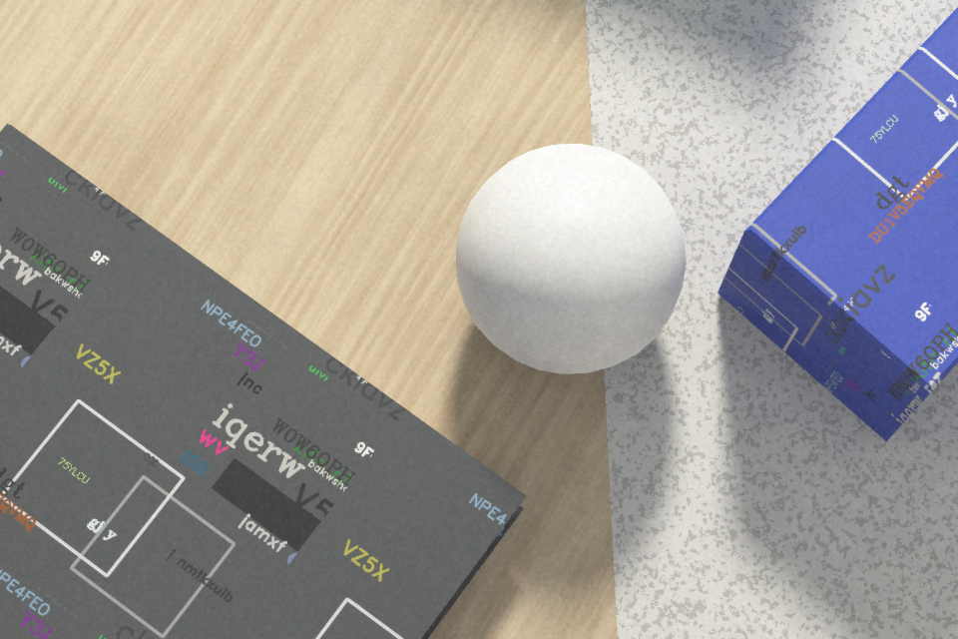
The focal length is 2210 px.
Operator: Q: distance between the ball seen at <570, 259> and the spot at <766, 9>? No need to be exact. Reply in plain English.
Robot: Around 9cm.
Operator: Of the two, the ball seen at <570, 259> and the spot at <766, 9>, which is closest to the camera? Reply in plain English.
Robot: The ball seen at <570, 259> is nearer.
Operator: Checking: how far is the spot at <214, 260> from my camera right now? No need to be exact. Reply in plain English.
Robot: It's about 43cm away.
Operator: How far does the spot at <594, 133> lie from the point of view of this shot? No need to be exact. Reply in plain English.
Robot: Approximately 44cm.
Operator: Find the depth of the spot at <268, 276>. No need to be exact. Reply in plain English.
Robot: I'd say 43cm.
